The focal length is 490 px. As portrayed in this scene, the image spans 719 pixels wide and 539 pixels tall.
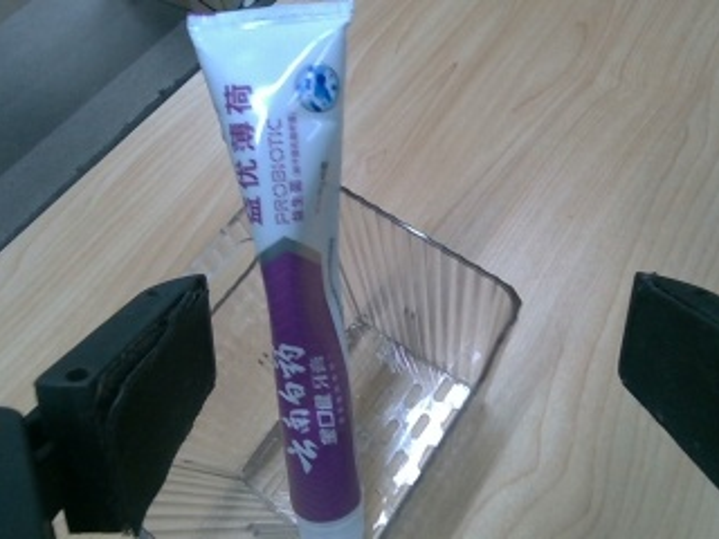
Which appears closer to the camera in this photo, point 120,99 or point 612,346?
point 612,346

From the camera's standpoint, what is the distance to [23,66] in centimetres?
155.3

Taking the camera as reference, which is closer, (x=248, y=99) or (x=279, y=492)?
(x=248, y=99)

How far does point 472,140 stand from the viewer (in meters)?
0.30

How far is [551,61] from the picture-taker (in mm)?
327

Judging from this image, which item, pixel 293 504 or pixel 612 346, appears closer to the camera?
pixel 293 504

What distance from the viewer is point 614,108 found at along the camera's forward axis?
298 mm

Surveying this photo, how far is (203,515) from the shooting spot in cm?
22.4

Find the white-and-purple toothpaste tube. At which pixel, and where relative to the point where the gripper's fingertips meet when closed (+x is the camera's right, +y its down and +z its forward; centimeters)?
(297, 279), offset (-2.9, -0.5, 3.0)

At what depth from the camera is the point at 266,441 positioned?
0.23 meters

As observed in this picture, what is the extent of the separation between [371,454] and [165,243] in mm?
183

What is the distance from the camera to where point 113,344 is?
68 mm

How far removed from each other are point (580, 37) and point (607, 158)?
0.11 m

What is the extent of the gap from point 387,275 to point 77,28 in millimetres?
1886

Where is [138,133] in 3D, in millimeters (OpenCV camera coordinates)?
(-164, -101, 362)

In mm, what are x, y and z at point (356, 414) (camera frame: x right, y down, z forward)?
(-2, 70, 234)

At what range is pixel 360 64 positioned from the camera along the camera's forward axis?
35.8 cm

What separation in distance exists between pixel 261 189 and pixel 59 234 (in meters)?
0.26
